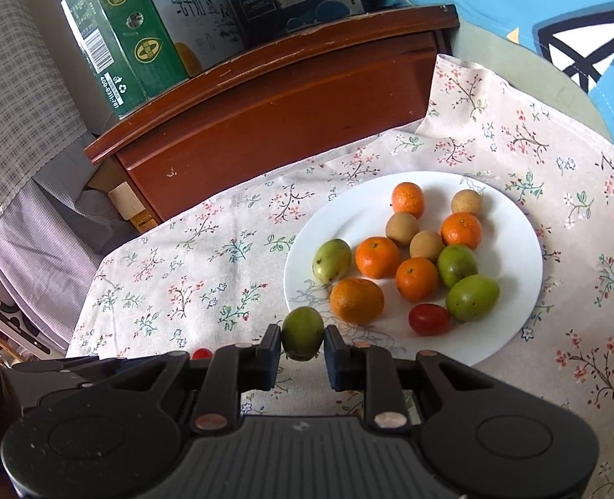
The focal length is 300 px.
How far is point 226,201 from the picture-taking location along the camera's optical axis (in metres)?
0.384

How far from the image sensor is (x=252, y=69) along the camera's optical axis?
0.284m

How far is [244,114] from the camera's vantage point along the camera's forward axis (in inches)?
13.07

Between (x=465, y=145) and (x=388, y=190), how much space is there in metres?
0.123

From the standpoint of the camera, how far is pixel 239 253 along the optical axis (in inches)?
12.47

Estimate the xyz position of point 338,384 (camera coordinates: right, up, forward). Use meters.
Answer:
(0.011, -0.045, 0.094)

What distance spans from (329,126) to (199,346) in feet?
0.947

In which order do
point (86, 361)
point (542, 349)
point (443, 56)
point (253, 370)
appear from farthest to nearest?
point (443, 56), point (86, 361), point (542, 349), point (253, 370)

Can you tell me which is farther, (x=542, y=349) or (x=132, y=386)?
(x=542, y=349)

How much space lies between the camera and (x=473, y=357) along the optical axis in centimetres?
15.2

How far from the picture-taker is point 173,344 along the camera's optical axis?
25.8 centimetres

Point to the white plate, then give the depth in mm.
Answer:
(521, 239), 194 mm

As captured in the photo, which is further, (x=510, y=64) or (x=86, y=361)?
(x=510, y=64)

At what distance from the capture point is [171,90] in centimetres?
28.8

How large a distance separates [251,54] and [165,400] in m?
0.323

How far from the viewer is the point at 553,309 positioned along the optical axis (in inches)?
6.06

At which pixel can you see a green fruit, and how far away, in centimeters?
[302, 332], 13.6 centimeters

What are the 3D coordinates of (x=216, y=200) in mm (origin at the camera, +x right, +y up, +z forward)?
(-123, 68, 400)

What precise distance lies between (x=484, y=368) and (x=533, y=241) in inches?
4.18
